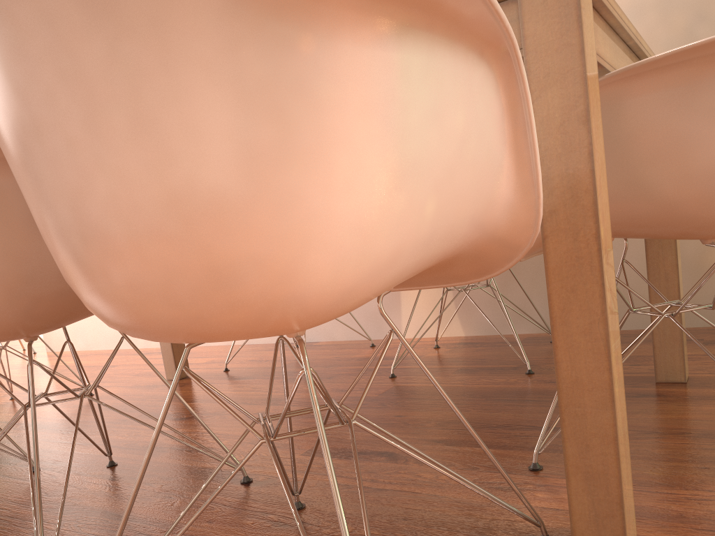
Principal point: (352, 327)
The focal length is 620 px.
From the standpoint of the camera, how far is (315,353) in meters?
2.92

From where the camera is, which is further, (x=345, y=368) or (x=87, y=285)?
(x=345, y=368)

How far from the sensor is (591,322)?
0.82 m

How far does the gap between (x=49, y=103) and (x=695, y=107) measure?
2.99 feet

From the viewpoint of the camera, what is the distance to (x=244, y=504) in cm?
127

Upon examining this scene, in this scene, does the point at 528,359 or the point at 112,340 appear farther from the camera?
the point at 112,340

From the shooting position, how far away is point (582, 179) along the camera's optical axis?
2.61 ft

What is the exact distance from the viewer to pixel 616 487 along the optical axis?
85 centimetres

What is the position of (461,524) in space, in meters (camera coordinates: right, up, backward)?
(0.19, -0.33, -1.05)

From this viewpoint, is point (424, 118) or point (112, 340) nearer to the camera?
point (424, 118)

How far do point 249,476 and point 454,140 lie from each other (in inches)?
39.3

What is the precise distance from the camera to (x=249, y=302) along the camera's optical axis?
591 mm

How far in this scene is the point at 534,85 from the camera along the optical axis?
0.80m

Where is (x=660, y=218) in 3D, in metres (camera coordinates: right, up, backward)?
(0.53, 0.19, -1.07)

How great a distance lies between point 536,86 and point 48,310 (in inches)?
34.0

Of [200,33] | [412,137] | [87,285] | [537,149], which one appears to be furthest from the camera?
[537,149]

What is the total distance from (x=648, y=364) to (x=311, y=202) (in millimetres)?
1642

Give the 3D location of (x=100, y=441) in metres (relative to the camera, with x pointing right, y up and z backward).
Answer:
(-0.78, -0.35, -1.91)

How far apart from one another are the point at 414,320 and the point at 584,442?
2074mm

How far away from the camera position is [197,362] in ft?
10.3

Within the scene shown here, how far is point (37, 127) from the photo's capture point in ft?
1.88

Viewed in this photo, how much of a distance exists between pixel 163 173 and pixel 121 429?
5.45ft

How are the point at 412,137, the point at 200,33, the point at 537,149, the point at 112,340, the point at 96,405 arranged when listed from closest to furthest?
1. the point at 200,33
2. the point at 412,137
3. the point at 537,149
4. the point at 96,405
5. the point at 112,340
